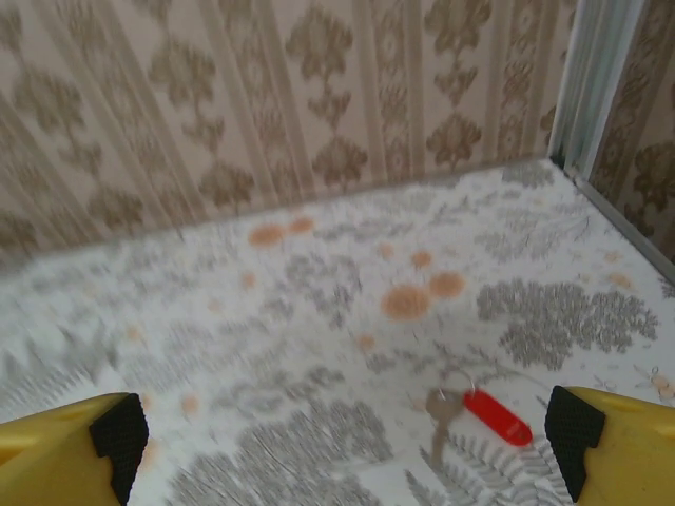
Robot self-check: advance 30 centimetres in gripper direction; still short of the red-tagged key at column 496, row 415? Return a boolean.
False
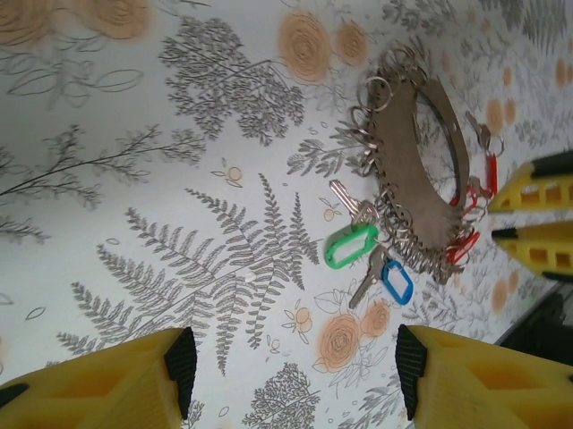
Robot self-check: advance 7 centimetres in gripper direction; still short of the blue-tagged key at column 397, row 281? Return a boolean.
True
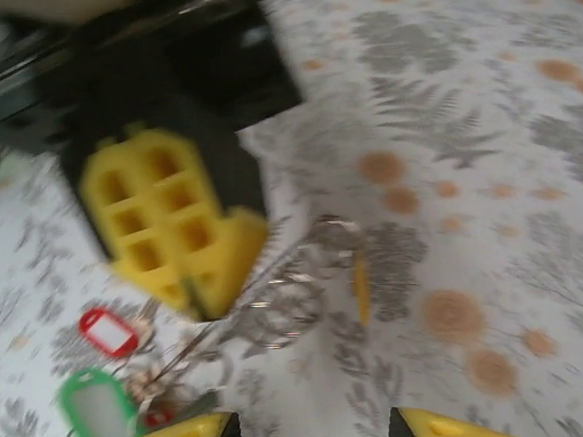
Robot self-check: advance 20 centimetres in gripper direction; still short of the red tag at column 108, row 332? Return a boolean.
False
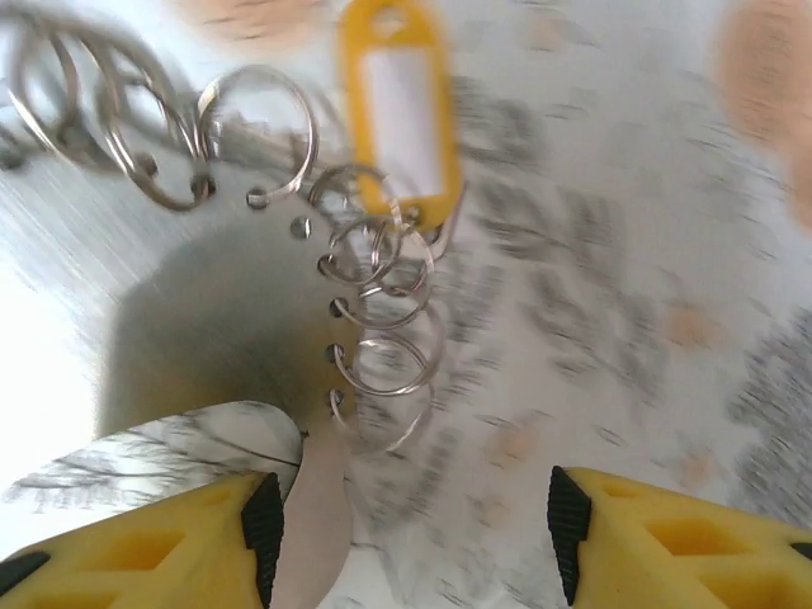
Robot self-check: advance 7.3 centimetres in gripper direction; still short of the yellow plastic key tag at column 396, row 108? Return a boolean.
False
